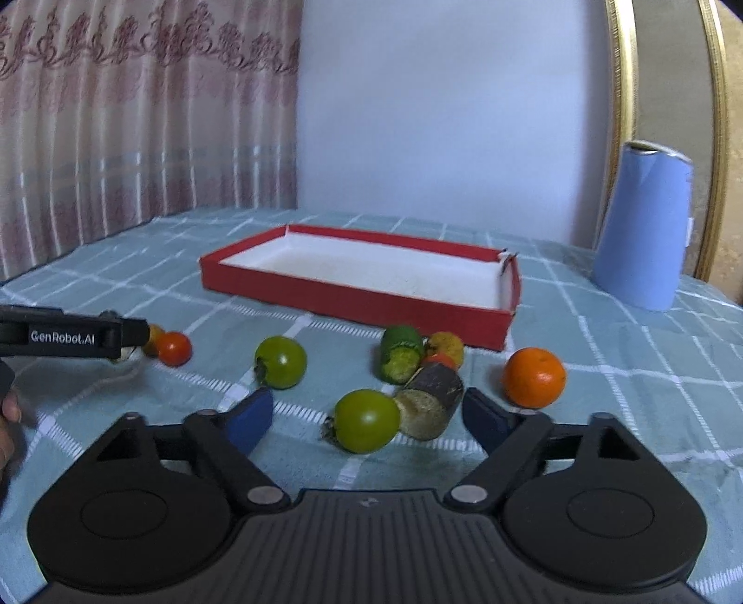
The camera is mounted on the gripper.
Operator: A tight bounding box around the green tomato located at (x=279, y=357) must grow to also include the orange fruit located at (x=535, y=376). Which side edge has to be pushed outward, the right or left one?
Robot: Right
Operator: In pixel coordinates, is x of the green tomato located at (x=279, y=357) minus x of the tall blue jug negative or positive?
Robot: Negative
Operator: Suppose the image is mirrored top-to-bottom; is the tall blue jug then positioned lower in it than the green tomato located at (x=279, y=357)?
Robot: Yes
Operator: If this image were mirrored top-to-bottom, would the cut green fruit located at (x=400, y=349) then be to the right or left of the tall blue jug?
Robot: Left
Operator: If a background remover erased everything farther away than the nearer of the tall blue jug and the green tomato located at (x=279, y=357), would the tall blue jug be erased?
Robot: Yes
